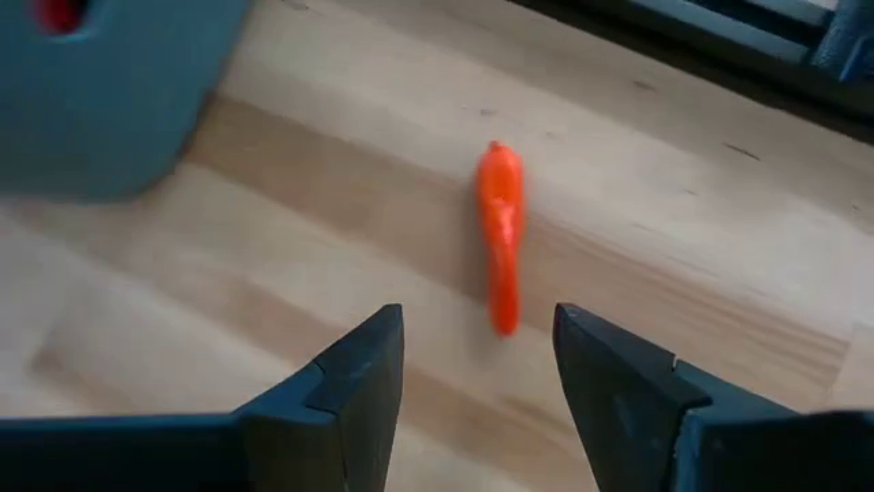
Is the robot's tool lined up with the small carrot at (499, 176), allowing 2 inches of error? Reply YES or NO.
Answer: YES
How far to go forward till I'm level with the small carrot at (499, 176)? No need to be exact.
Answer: around 4 centimeters
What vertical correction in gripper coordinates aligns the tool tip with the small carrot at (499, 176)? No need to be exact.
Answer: 3 centimeters up
